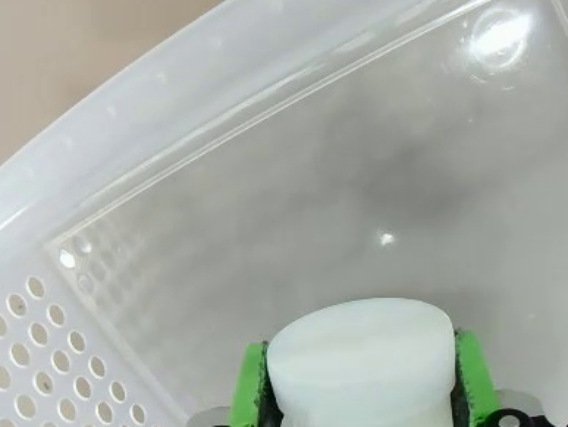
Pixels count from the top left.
Depth estimate for pixel (429, 52), please. Measure in cm. Just the number. -> 13.3
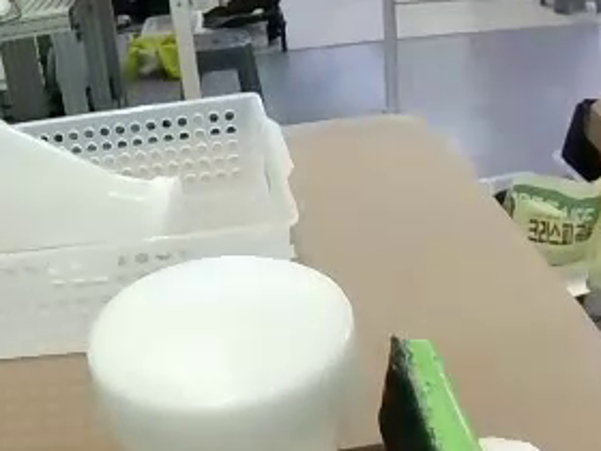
Depth estimate for pixel (316, 76), please. Measure in cm. Just the number. -> 365.9
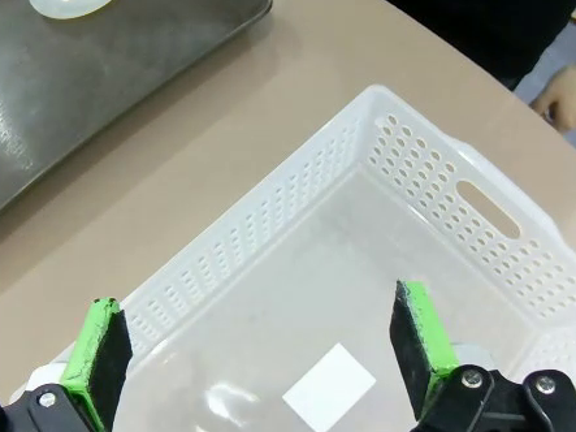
Depth estimate for pixel (68, 320), please. Measure in cm. Just the number. -> 29.3
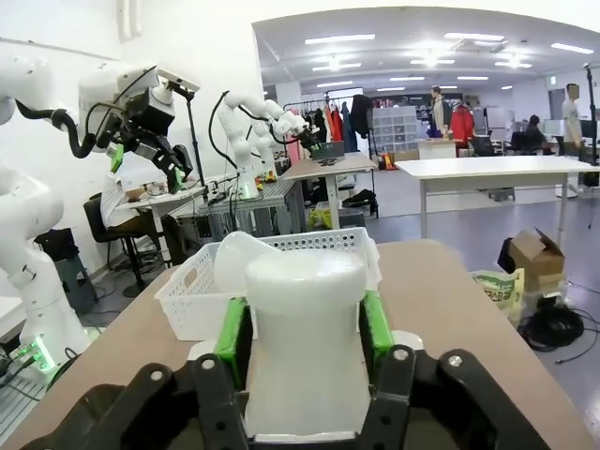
Depth estimate for pixel (422, 416), please. Measure in cm. Just the number. -> 25.7
